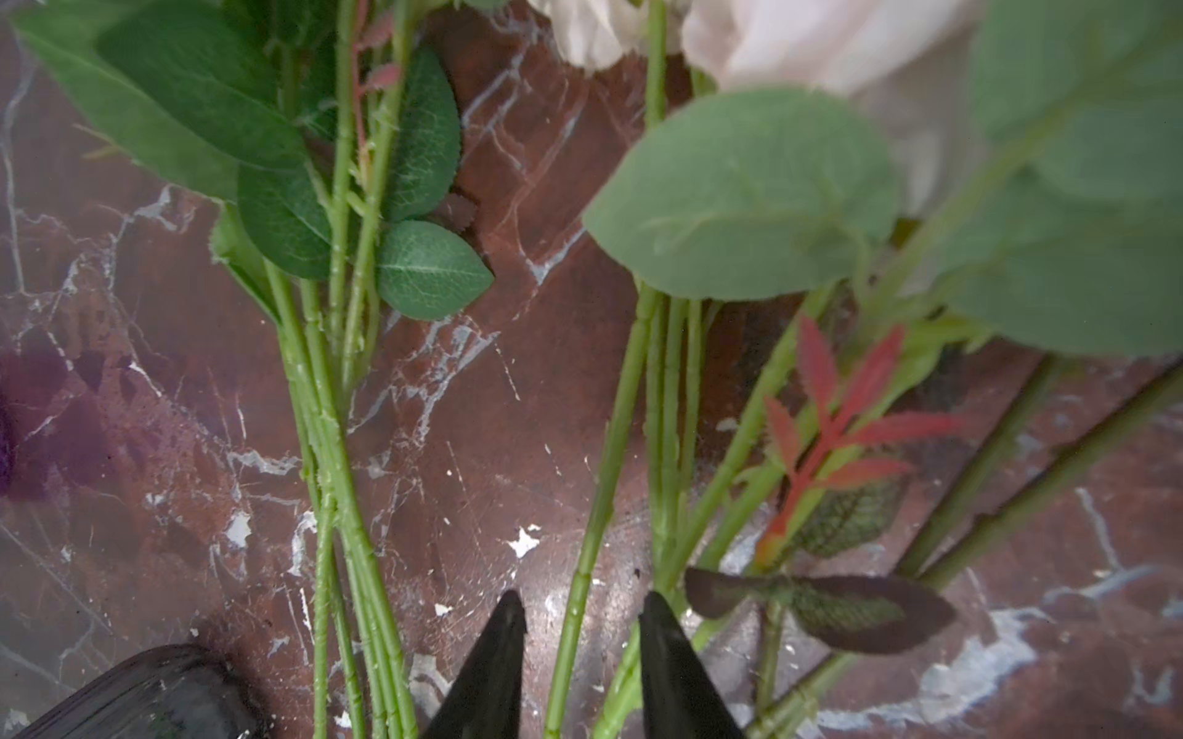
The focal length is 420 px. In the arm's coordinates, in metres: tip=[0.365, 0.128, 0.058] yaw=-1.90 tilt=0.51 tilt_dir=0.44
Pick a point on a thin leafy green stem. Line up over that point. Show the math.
Thin leafy green stem: pixel (638, 334)
Going straight down, the gripper lands at: (622, 518)
Offset right in the picture ≈ 0.007 m
Offset up in the picture ≈ 0.057 m
Picture right, in the arm's axes = (cos(yaw), sin(yaw)) = (cos(-1.90), sin(-1.90)) = (-0.323, -0.946)
Picture up, in the arm's axes = (-sin(yaw), cos(yaw)) = (0.946, -0.323)
Move = offset right * picture right + offset up * picture up = 0.007 * (-0.323, -0.946) + 0.057 * (0.946, -0.323) = (0.052, -0.025) m
New position = tip + move = (0.365, 0.128) + (0.052, -0.025) = (0.417, 0.103) m
Length of the move = sqrt(0.052^2 + (-0.025)^2) = 0.058 m
Lined up before moving (within 0.02 m)? 0.058 >= 0.02, so no
